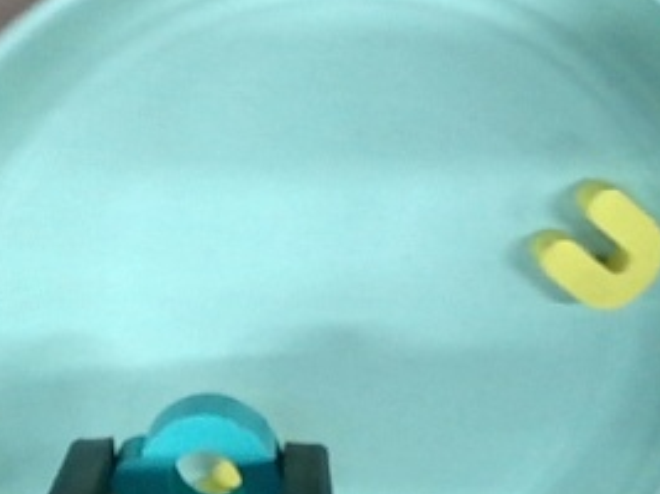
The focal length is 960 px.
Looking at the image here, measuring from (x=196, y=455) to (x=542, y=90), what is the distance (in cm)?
10.2

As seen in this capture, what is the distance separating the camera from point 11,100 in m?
0.171

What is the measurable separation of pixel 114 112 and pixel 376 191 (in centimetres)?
5.7

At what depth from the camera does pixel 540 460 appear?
0.228 metres

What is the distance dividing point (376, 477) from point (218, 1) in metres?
0.114

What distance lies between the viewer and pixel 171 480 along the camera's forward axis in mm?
151

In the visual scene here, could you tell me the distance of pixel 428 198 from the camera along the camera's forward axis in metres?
0.204

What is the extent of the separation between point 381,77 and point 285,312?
0.178 ft

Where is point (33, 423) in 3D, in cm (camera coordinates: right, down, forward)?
(-6.4, 3.8, 20.6)

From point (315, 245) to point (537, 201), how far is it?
48 mm

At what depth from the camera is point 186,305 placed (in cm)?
20.3

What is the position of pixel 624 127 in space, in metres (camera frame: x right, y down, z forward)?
(0.060, -0.025, 0.199)

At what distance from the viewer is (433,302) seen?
0.696 ft

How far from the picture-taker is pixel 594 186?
206 mm

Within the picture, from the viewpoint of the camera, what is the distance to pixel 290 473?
0.149m

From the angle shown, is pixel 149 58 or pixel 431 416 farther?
pixel 431 416

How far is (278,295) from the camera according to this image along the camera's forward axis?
0.676 ft

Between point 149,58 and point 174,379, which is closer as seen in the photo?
point 149,58

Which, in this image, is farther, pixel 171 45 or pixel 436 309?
pixel 436 309

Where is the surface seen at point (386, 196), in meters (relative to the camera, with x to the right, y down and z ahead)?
(0.012, -0.011, 0.202)

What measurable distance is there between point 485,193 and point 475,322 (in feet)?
0.097
